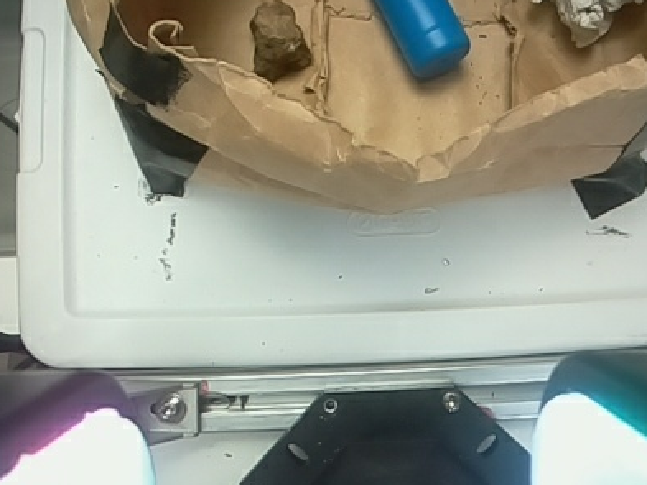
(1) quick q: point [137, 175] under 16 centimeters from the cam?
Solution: no
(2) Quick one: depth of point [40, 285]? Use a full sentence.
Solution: The estimated depth of point [40, 285] from the camera is 28.7 centimeters.
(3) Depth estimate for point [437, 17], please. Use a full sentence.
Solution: From the viewpoint of this photo, point [437, 17] is 26.3 centimeters away.
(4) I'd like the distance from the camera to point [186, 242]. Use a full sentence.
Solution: From the lens, point [186, 242] is about 28.5 centimeters away.
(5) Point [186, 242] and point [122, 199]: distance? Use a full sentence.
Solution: A string stretched from point [186, 242] to point [122, 199] would measure 4.2 centimeters.
